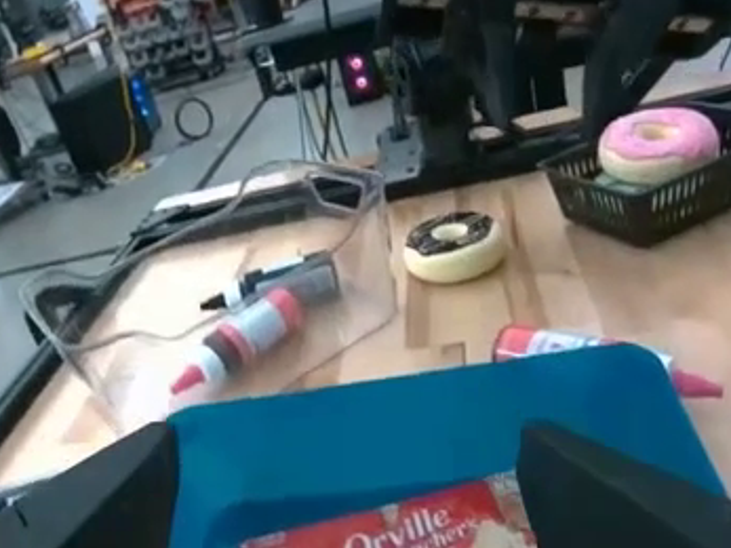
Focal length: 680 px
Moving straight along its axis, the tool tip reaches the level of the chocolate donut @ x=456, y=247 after 428 millimetres.
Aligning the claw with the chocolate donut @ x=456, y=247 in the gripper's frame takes 118 millimetres to the right and 69 millimetres down.
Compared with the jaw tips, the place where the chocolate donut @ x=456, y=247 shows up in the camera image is higher.
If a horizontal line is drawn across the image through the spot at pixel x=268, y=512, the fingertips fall above it.
